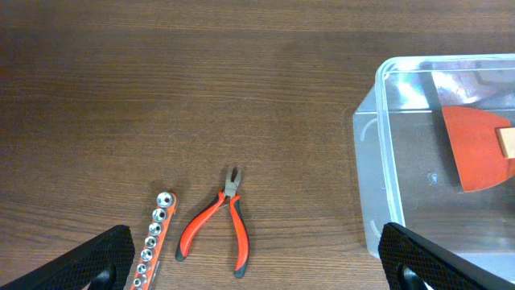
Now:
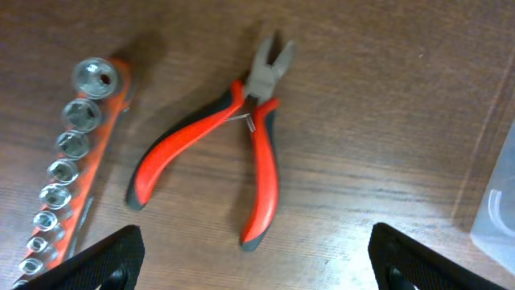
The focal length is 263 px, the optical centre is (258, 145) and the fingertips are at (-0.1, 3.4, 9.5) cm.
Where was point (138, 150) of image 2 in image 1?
[180, 231]
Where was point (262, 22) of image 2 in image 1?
[228, 165]
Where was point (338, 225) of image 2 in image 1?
[288, 258]
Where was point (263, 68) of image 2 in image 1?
[230, 183]
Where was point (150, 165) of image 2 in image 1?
[185, 237]
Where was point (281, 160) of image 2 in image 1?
[248, 224]
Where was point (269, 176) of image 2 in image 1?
[242, 234]
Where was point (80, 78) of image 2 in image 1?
[159, 200]
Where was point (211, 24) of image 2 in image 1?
[207, 170]
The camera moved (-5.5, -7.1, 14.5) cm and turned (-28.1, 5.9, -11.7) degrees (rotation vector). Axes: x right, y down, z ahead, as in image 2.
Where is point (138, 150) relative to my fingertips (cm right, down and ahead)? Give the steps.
Match in image 1: (180, 231)
Lens distortion: small
Without the rotation = (180, 231) rotated by (28.1, -5.9, 11.7) degrees = (148, 79)
Parallax in y = 79 − 150 = -71 px
Pixels from centre = 79 − 145 = -66 px
Depth = (focal length × move down − pixels from centre × move ahead) / parallax = (263 × (-7.1) − (-66) × 14.5) / (-71) = (-1867.3 − (-957)) / (-71) = -910.3 / (-71) = 12.8 cm
Right of the camera = (x − centre x) × depth / focal length = (138 − 258) × 12.8 / 263 = -5.8 cm
Down from the camera = (y − centre y) × depth / focal length = (150 − 145) × 12.8 / 263 = 0.2 cm
Offset = (right, down, depth) − fingertips = (-5.8, 0.2, 12.8) − (-0.1, 3.4, 9.5) = (-5.7, -3.2, 3.3) cm
Between the fingers? no
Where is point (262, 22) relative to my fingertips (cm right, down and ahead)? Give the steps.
Match in image 1: (228, 165)
Lens distortion: small
Without the rotation = (228, 165) rotated by (28.1, -5.9, 11.7) degrees = (206, 18)
Parallax in x = 206 − 262 = -56 px
Pixels from centre = 206 − 258 = -52 px
Depth = (focal length × move right − pixels from centre × move ahead) / parallax = (263 × (-5.5) − (-52) × 14.5) / (-56) = (-1446.5 − (-754)) / (-56) = -692.5 / (-56) = 12.4 cm
Right of the camera = (x − centre x) × depth / focal length = (262 − 258) × 12.4 / 263 = 0.2 cm
Down from the camera = (y − centre y) × depth / focal length = (22 − 145) × 12.4 / 263 = -5.8 cm
Offset = (right, down, depth) − fingertips = (0.2, -5.8, 12.4) − (-0.1, 3.4, 9.5) = (0.3, -9.2, 2.9) cm
Between the fingers? no
